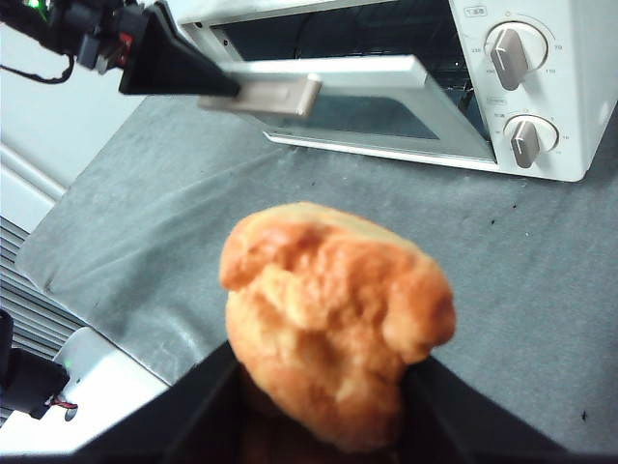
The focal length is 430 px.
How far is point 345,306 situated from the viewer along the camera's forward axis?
3.18 inches

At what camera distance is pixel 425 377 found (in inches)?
3.48

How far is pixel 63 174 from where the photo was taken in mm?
1403

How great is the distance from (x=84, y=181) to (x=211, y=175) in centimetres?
33.8

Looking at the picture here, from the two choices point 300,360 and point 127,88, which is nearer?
point 300,360

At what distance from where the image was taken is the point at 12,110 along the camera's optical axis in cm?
125.6

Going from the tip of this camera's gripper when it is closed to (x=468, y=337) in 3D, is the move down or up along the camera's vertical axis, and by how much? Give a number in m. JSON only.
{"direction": "down", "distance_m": 0.052}

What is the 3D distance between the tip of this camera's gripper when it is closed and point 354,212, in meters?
0.34

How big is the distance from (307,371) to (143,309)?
19.62 inches

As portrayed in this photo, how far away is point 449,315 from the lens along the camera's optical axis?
0.273 ft

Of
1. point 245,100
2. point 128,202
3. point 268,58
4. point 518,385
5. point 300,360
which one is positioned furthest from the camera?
point 128,202

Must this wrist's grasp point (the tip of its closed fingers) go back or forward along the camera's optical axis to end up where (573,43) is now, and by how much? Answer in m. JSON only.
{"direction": "forward", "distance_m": 0.119}

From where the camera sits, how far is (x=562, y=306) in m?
0.31

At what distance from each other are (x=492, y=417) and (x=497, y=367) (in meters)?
0.27

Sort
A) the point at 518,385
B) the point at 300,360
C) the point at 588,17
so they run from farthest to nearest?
1. the point at 518,385
2. the point at 588,17
3. the point at 300,360

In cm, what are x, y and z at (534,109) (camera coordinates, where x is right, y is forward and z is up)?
(14.5, 29.2, 8.1)

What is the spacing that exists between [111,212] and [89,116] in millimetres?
843

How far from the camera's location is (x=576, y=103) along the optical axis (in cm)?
27.4

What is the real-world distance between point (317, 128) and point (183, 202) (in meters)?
0.24

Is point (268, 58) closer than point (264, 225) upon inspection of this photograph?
No

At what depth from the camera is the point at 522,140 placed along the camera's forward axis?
0.983 ft

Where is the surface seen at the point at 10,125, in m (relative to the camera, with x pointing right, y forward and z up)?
(-0.894, 1.272, 0.308)

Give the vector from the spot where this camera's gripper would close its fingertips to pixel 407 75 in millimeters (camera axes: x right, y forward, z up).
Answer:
(60, 170, 134)

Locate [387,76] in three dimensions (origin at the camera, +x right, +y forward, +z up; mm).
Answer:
(49, 302, 106)

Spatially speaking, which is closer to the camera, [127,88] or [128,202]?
[127,88]

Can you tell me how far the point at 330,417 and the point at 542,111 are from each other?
0.922 feet

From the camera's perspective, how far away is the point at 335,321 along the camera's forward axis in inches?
3.18
